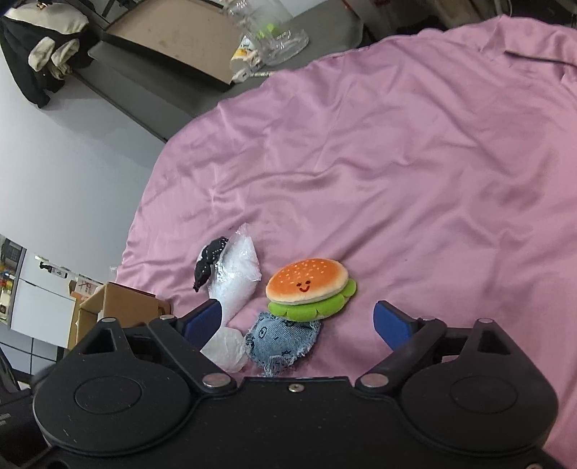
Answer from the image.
Q1. Can you tell how far the denim plush @ (283, 343) is from the camera in m?
A1. Estimated at 0.186 meters.

Q2. How far does the flat board @ (180, 40) lie from the point of view of this shot in m?
A2. The depth is 0.553 meters.

Q3. Camera distance of the burger plush @ (309, 289) in m?
A3. The depth is 0.175 meters.

Q4. How far into the scene is point (396, 304), counting from the camera in m?
A4. Point (396, 304) sits about 0.166 meters away.

Q5. Distance between the denim plush @ (283, 343) and the burger plush @ (309, 289) please
I need it in m.
A5. The distance is about 0.048 meters.

